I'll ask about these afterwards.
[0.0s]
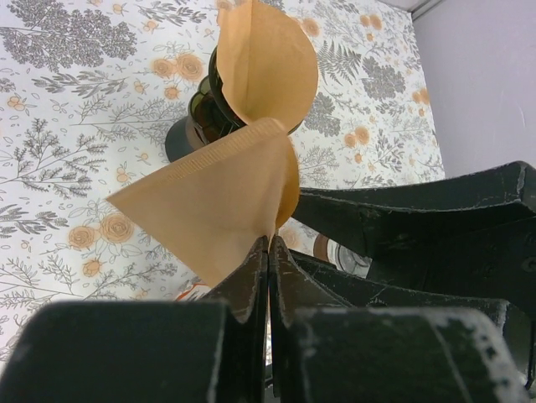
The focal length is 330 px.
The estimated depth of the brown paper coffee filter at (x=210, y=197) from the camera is 15.1 centimeters.
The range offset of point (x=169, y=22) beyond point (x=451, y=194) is 35.7 centimeters.
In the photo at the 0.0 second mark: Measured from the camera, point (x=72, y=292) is 38.1 centimeters away.
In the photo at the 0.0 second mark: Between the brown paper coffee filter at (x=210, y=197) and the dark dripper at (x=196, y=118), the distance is 21.8 centimeters.
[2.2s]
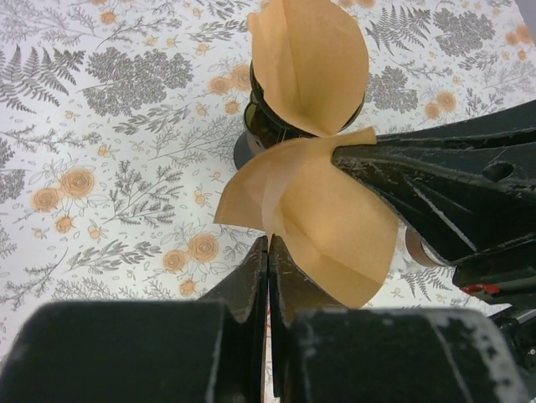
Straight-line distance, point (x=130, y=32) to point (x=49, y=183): 24.7 centimeters.
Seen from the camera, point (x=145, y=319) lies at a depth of 3.3 centimeters.
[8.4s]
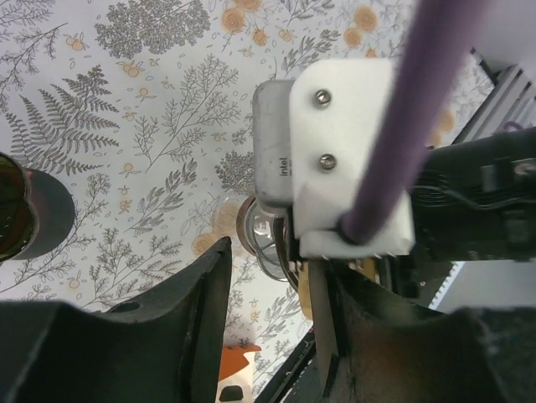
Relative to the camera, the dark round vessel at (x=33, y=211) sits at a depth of 21.8 centimeters.
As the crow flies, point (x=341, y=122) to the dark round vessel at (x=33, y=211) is 22.2 centimeters.
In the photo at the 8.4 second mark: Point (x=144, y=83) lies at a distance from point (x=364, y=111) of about 34.7 centimeters.
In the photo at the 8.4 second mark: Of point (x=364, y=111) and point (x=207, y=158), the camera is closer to point (x=364, y=111).
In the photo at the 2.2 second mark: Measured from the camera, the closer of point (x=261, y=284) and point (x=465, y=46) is point (x=261, y=284).
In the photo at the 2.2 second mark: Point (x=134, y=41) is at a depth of 47.7 centimeters.
